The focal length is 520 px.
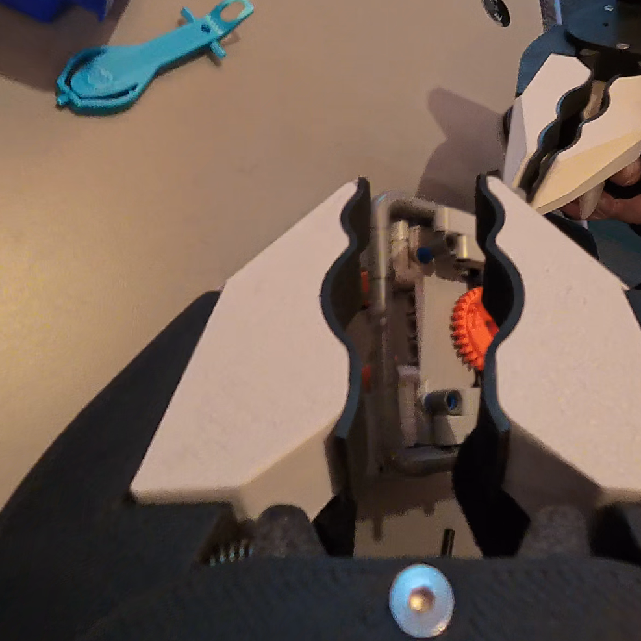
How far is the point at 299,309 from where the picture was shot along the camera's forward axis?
0.093 m

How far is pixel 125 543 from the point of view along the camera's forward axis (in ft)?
0.221

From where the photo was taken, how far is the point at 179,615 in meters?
0.057

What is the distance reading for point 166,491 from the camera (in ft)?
0.235

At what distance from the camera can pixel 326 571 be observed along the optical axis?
0.057m

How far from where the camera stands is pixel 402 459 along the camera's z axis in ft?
0.496

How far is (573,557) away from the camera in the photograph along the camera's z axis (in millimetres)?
56

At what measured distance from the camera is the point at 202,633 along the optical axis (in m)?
0.055

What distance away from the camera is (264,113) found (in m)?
0.269

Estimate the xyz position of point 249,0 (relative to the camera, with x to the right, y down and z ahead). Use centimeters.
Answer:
(-3.7, -17.8, 27.8)
